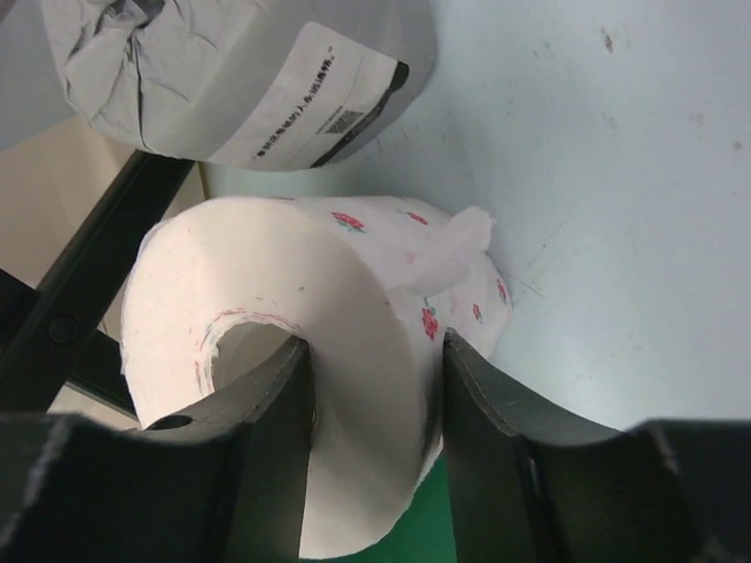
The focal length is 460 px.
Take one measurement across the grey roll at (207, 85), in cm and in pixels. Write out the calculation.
Physical size ≈ 14.0 cm
Edges: (62, 85), (424, 85)
Size in pixels = 424 − 62 = 362 px
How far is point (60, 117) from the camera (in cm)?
34.2
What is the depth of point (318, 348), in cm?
12.2
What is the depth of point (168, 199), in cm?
23.1
